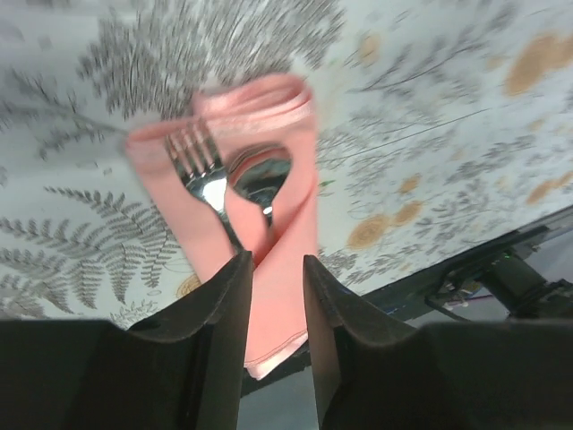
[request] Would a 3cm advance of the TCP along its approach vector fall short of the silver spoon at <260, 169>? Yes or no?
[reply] yes
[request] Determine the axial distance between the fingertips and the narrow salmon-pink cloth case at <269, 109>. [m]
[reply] It's 0.061m.
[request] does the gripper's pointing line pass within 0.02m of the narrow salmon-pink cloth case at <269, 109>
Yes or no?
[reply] no
